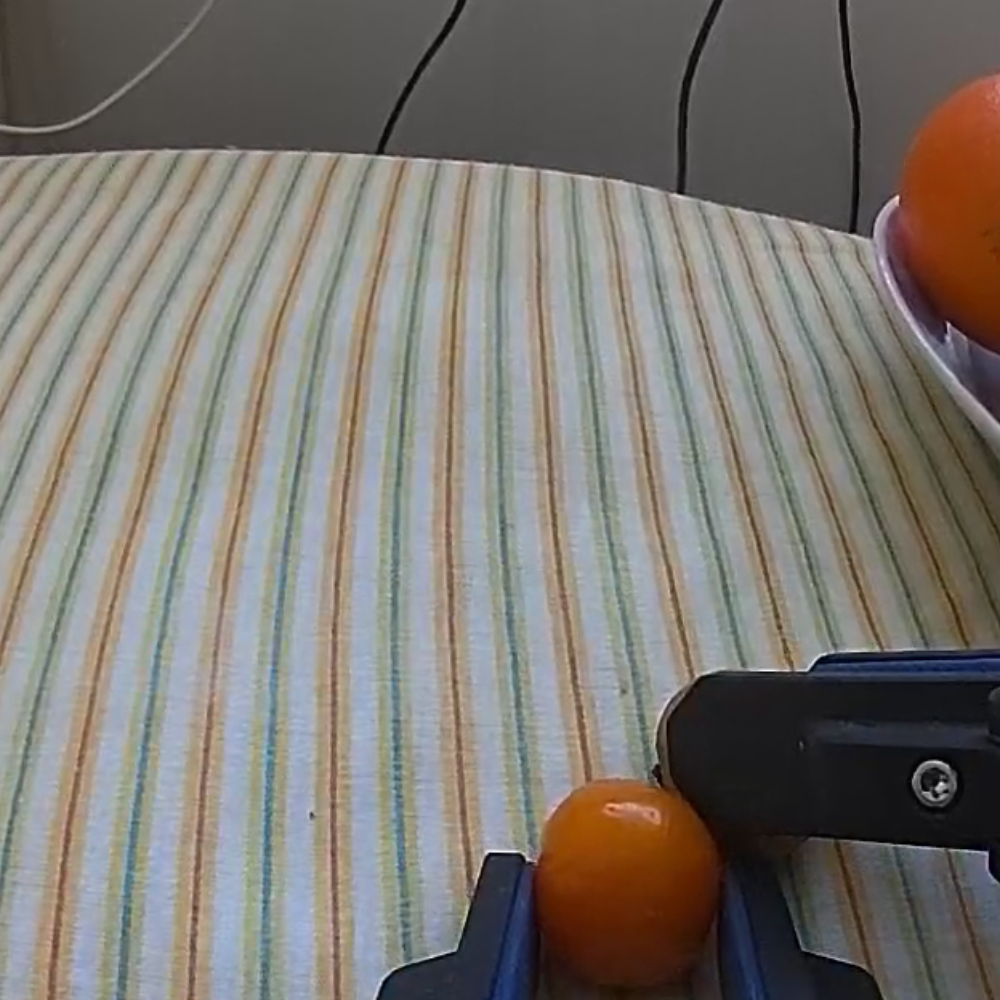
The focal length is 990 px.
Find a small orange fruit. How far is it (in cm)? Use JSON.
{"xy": [625, 883], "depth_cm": 10.7}
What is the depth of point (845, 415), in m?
0.210
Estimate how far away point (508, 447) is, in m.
0.181
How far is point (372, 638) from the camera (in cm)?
14.6
